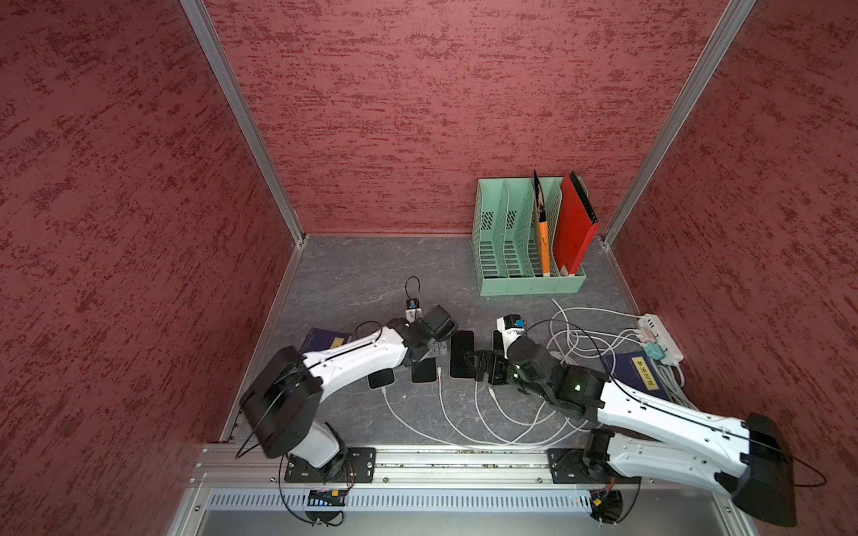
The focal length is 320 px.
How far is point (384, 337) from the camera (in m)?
0.577
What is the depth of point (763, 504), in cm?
42.6
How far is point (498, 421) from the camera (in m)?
0.824
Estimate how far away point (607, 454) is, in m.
0.636
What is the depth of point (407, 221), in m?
1.227
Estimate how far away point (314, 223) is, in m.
1.230
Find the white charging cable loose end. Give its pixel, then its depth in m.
(509, 417), 0.820 m
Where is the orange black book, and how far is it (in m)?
(543, 240), 0.893 m
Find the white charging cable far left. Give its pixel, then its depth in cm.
(401, 420), 81.8 cm
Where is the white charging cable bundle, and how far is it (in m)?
(575, 332), 0.938 m
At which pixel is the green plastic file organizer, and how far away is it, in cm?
(508, 260), 115.5 cm
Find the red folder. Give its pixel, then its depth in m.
(579, 228), 0.861 m
